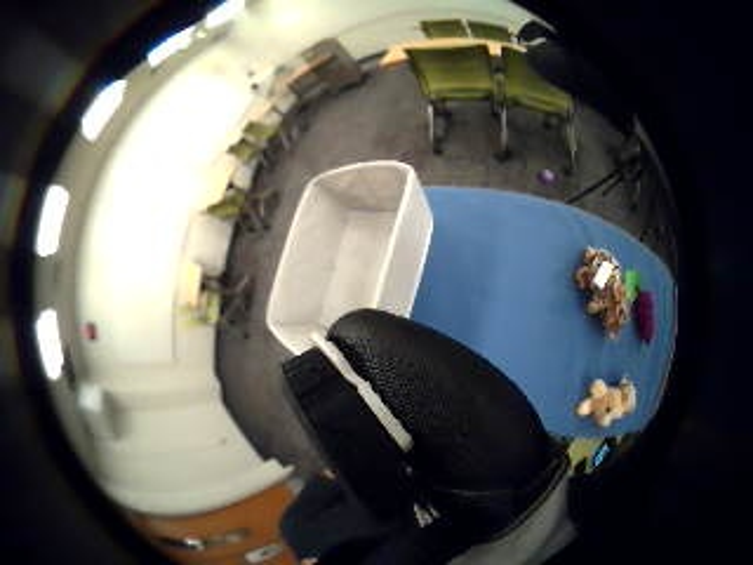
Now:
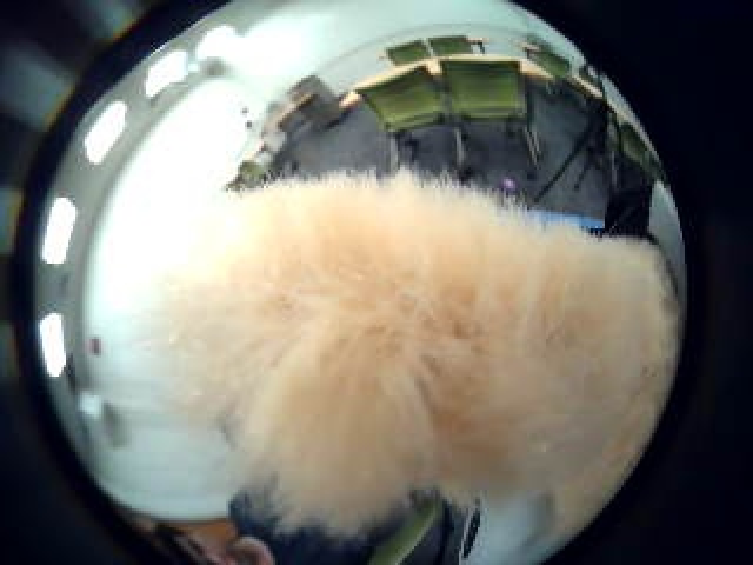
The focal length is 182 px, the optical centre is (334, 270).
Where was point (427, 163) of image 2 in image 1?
[463, 137]
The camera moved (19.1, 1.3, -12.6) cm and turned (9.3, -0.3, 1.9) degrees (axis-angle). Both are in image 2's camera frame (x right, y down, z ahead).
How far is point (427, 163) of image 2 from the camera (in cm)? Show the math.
In image 1: (463, 137)
Lens distortion: too large to triangulate
Depth ≈ 127.6 cm
